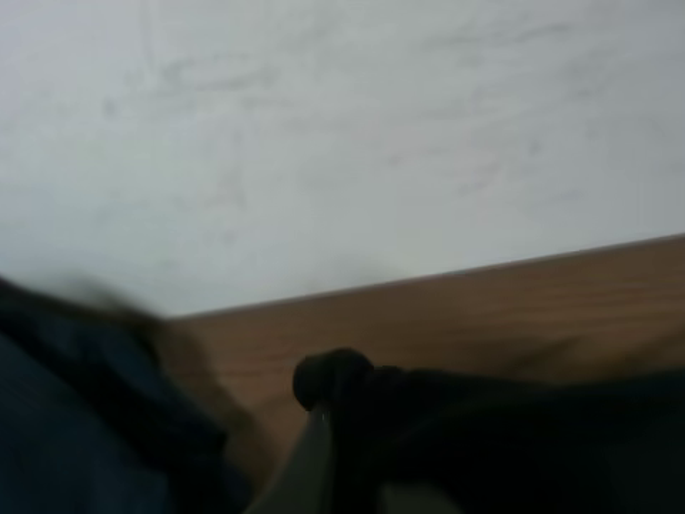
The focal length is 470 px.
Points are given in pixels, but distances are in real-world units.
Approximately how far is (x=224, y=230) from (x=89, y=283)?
0.101m

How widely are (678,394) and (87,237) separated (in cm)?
32.0

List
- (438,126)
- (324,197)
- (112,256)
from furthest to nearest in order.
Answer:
(112,256) > (324,197) > (438,126)

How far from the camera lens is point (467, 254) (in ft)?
0.952

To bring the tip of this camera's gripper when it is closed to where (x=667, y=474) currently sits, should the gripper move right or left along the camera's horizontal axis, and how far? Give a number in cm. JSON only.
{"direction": "right", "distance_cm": 13.1}

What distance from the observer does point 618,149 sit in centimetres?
24.4

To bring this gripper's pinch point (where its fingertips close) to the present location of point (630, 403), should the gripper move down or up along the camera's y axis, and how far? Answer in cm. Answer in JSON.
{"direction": "down", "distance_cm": 3.3}

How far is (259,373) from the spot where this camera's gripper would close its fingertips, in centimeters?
18.3

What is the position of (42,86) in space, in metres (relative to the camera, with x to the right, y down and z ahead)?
(-0.141, -0.080, 0.219)

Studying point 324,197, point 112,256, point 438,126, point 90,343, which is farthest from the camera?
point 112,256

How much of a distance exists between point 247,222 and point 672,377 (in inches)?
9.14

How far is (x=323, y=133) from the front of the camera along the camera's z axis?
236mm

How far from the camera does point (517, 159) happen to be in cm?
24.7

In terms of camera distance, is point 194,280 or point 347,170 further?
point 194,280

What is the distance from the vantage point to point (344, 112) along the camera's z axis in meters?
0.229

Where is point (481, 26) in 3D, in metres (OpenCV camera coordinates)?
(0.062, -0.103, 0.204)

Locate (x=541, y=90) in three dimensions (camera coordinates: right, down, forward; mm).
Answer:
(98, -81, 223)

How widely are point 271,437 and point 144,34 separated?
199 millimetres

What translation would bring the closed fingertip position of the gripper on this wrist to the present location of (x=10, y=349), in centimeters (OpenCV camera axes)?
(-12.1, -0.1, 7.4)

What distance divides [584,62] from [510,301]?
5.31 inches

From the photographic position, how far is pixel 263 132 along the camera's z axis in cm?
23.5

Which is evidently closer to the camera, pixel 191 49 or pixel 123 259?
pixel 191 49

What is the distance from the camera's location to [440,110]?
0.751ft

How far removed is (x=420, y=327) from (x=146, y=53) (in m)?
0.199

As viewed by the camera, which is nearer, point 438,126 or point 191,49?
point 191,49

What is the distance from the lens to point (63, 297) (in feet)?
1.004

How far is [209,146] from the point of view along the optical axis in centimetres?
23.9
